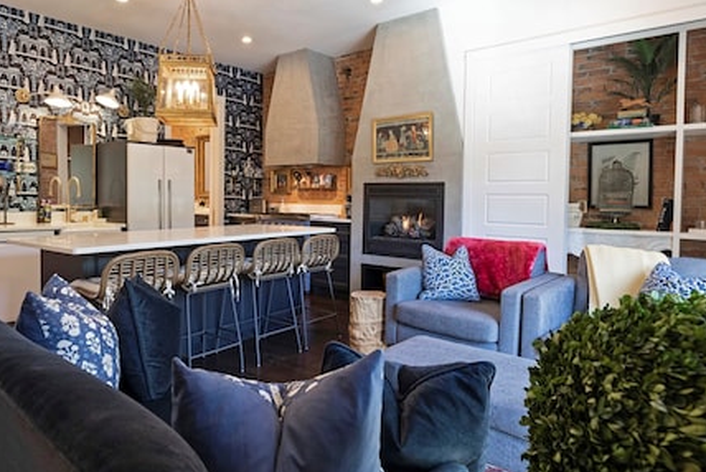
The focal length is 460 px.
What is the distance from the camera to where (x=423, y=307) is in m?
3.29

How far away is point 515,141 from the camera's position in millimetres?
4583

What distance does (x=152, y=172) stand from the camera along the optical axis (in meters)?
4.86

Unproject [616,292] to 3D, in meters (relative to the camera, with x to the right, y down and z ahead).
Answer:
(1.54, 0.32, 3.01)

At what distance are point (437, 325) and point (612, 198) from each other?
278 cm

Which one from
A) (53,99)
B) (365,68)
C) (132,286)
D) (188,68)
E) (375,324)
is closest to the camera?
(132,286)

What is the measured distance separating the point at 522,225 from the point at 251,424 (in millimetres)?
4175

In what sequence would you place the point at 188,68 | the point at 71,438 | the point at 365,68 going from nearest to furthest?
the point at 71,438 → the point at 188,68 → the point at 365,68

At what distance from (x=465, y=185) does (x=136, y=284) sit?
3721mm

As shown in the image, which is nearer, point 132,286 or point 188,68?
point 132,286

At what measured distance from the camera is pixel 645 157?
474 centimetres

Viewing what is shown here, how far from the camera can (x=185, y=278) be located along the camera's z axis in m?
2.96

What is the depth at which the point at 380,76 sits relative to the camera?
207 inches

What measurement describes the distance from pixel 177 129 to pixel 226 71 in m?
1.27

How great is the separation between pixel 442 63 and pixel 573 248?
221 cm

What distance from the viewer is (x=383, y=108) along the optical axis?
5260mm

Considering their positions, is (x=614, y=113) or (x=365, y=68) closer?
(x=614, y=113)

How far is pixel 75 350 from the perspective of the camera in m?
1.36

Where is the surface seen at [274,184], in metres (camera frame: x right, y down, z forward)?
(-1.25, -0.82, 7.07)

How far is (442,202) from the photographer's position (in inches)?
195

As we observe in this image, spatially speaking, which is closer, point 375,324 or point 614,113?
point 375,324

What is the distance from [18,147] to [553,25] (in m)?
5.33

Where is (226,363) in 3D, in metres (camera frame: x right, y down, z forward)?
(-0.94, 0.92, 3.35)
